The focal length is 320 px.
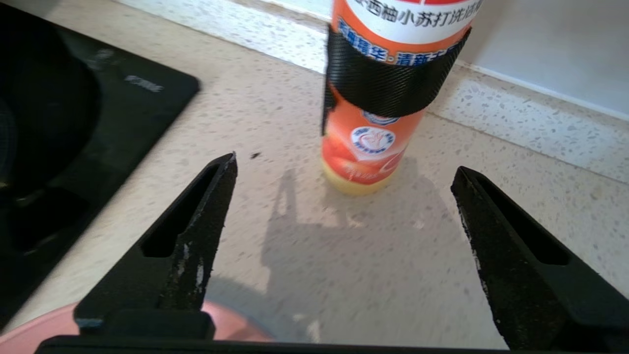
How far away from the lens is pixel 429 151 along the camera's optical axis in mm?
257

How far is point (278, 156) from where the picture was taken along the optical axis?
0.246 metres

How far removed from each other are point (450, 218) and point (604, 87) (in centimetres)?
13.9

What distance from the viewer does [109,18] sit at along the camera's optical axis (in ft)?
1.009

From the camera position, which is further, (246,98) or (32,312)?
(246,98)

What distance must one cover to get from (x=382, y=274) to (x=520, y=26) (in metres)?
0.191

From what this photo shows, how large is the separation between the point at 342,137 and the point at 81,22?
0.990ft

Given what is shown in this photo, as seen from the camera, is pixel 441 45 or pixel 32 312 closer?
pixel 441 45

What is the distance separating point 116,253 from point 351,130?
171 mm

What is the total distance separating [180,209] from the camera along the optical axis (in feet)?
0.314

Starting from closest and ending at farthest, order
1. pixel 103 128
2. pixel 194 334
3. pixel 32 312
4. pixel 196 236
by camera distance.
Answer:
pixel 194 334 → pixel 196 236 → pixel 32 312 → pixel 103 128

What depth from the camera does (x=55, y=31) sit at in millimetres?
287

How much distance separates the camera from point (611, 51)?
0.203 metres

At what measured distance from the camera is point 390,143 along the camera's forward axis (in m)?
0.169

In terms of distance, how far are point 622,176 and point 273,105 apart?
0.937 ft

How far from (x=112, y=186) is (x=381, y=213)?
194 millimetres

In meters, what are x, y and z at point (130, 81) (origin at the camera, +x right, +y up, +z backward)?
(-0.156, 0.083, -0.265)

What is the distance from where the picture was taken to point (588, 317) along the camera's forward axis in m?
0.065

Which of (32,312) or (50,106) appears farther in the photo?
(50,106)

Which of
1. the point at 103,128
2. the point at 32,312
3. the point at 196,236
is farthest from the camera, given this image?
the point at 103,128

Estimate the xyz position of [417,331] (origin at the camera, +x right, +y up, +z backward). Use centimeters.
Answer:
(6.3, -9.3, -19.3)

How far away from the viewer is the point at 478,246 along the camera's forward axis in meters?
0.108

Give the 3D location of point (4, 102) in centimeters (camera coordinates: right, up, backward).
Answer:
(-24.6, 6.1, -24.8)
